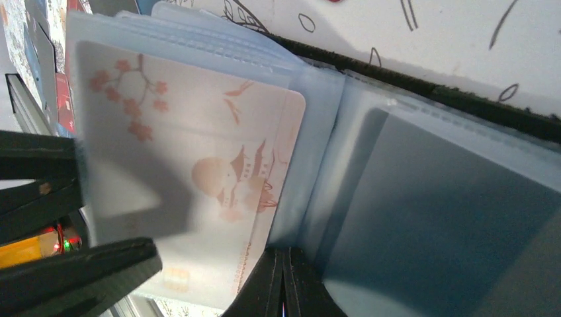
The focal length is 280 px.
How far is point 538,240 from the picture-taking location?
0.159 ft

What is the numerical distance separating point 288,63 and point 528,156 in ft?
0.163

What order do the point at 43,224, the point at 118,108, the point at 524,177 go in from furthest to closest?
1. the point at 43,224
2. the point at 118,108
3. the point at 524,177

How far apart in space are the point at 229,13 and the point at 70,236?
0.376m

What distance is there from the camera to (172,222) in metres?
0.087

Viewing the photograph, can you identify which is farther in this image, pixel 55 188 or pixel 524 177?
pixel 55 188

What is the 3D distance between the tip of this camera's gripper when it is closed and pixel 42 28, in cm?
33.4

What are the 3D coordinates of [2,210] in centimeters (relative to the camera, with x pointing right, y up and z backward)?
(-8.3, -1.5, -8.4)

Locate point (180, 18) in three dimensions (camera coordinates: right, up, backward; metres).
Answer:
(-0.029, 0.042, -0.082)

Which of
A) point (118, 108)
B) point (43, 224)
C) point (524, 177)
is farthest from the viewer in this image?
point (43, 224)

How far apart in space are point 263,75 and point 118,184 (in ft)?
0.172

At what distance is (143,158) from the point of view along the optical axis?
77 mm

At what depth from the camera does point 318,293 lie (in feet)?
0.201

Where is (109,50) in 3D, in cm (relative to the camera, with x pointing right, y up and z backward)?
(-3.9, 2.5, -6.4)

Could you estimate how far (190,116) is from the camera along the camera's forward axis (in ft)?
0.233

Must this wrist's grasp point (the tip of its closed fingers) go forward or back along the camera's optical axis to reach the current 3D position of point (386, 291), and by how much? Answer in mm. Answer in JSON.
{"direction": "back", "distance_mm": 25}

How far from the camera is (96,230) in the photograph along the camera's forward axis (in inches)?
3.46

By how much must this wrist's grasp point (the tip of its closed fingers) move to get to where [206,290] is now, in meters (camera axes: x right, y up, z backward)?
(-0.029, -0.012, -0.006)

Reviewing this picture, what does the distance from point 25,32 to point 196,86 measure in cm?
40.0

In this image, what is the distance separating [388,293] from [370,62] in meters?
0.056

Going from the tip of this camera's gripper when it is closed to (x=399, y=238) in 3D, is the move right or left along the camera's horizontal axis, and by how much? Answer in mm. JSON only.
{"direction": "right", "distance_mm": 25}

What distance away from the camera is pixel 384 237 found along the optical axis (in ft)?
0.222

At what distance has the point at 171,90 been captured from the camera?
68mm

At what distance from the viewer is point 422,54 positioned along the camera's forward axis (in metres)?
0.059

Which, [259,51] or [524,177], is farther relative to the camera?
[259,51]

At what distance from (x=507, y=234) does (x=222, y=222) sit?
0.224 ft

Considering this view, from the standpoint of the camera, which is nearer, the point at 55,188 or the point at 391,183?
the point at 391,183
